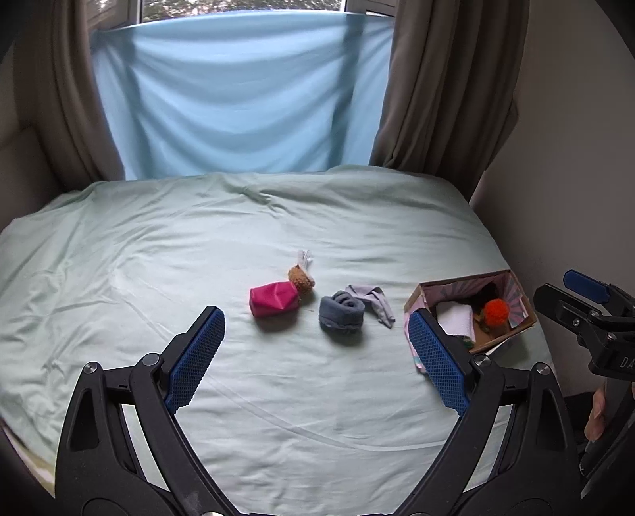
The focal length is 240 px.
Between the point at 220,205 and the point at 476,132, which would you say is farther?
the point at 476,132

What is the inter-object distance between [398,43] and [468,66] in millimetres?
294

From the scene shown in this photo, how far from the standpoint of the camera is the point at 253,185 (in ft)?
2.400

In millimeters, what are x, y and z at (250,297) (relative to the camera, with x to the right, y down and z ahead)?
(-131, 103, 452)

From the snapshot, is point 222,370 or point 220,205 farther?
point 220,205

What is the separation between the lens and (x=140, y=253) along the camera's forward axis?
1.805ft

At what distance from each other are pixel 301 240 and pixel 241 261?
6.48 inches

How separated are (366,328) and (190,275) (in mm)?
428

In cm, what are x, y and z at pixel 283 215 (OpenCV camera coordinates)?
(-10.2, -8.1, 70.1)

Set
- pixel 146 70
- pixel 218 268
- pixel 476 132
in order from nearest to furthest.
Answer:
pixel 218 268
pixel 146 70
pixel 476 132

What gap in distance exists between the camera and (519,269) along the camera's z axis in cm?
73.3

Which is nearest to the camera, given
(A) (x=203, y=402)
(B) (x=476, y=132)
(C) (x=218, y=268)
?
(A) (x=203, y=402)

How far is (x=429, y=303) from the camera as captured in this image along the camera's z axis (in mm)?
516

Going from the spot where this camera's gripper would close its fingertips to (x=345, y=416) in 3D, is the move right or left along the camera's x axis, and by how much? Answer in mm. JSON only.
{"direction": "right", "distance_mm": 50}

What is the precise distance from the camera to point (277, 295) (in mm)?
476

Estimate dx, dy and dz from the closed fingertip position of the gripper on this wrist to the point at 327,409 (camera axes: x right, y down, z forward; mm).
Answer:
(16, 270, 242)

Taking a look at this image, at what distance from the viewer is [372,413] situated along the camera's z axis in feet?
1.213

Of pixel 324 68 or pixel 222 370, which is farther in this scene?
pixel 324 68

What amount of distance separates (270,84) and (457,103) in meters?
0.732

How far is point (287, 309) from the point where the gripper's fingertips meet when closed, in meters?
0.362

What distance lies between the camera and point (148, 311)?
446 mm

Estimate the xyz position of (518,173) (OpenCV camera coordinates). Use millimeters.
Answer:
(802, -282, 707)

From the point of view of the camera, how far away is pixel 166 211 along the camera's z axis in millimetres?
662

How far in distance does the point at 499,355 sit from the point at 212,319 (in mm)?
653

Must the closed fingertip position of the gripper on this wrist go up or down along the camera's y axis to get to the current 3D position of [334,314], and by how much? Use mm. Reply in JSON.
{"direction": "down", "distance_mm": 101}

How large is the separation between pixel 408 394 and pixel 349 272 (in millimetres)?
322

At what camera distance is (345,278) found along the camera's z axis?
58.0cm
